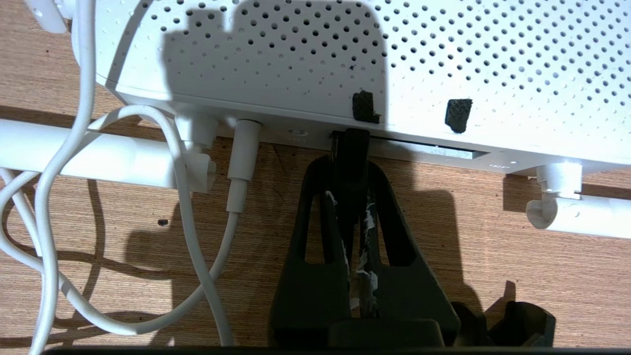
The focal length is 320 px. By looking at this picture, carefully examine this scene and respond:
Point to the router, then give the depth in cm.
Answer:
(395, 53), 10.1 cm

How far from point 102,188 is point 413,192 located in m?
0.126

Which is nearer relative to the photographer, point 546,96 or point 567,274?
point 546,96

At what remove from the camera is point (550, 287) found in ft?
0.445

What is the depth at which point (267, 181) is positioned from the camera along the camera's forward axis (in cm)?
13.0

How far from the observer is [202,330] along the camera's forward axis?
12.0 centimetres

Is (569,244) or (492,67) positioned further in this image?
(569,244)

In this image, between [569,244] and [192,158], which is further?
[569,244]

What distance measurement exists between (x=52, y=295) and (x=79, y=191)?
0.134 feet

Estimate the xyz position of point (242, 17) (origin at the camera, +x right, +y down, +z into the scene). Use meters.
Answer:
(-0.022, -0.051, 0.098)

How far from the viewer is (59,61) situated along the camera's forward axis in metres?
0.127

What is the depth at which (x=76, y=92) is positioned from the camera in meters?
0.126

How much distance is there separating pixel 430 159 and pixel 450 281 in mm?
51

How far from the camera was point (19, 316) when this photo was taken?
114 mm

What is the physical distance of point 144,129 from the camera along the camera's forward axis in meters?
0.128

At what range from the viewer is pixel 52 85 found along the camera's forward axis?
12.5 centimetres

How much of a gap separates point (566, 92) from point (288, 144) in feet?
0.328

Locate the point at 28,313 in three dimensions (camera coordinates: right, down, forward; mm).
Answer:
(-103, 47, 114)
